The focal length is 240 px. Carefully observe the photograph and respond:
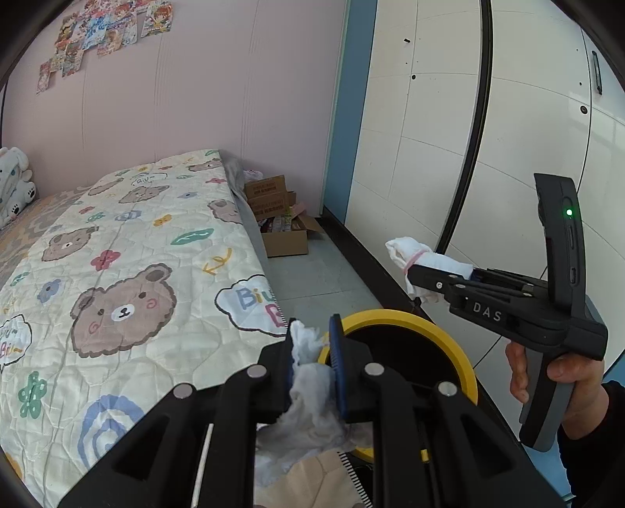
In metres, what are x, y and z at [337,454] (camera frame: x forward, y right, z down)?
(0.195, 0.027, 0.200)

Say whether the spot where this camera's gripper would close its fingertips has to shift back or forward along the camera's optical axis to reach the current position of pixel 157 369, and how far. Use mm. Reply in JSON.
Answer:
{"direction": "forward", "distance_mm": 103}

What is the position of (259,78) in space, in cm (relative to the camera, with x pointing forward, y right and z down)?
(115.8, -33.7, -118.9)

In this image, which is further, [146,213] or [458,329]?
[458,329]

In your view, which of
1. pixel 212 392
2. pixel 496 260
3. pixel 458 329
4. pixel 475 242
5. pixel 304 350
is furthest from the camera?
pixel 458 329

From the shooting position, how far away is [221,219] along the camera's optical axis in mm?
594

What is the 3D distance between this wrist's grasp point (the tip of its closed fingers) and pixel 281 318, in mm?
231

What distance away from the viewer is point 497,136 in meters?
0.487

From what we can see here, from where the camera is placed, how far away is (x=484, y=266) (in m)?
0.630

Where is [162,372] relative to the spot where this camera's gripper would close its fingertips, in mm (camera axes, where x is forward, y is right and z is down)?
(102, -184, 97)

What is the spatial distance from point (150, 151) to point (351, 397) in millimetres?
1753

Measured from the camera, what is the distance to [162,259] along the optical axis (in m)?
0.426

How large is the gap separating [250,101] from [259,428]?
5.431ft

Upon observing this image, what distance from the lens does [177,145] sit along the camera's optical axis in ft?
4.075

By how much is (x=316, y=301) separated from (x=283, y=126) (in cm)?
115.6

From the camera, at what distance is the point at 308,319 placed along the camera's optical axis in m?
1.110

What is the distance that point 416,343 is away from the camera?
0.406m

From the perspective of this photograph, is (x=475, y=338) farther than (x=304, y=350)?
Yes

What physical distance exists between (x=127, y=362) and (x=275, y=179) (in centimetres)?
131.7

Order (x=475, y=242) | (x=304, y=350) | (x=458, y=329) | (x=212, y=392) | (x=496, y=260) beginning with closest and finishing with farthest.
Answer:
(x=212, y=392) < (x=304, y=350) < (x=496, y=260) < (x=475, y=242) < (x=458, y=329)

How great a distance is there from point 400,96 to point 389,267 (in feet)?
2.719

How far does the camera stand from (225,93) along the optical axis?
3.789 feet

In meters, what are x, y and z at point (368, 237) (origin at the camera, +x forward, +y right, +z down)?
(1.279, 0.308, -0.156)

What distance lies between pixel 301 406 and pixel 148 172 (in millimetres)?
1466

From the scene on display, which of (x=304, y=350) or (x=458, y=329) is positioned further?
(x=458, y=329)

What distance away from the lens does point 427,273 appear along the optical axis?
187mm

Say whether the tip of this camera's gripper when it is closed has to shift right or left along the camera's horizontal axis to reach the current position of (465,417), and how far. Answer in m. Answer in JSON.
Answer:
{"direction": "right", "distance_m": 0.046}
